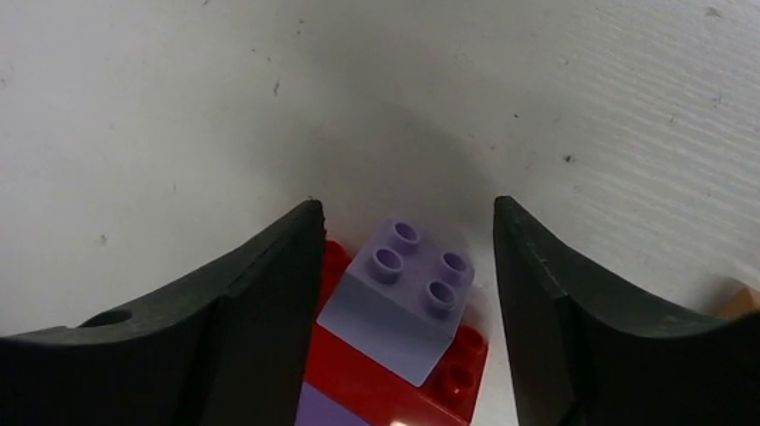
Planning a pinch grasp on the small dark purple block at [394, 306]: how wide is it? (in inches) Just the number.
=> 1.2
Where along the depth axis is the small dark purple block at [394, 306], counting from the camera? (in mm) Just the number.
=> 138
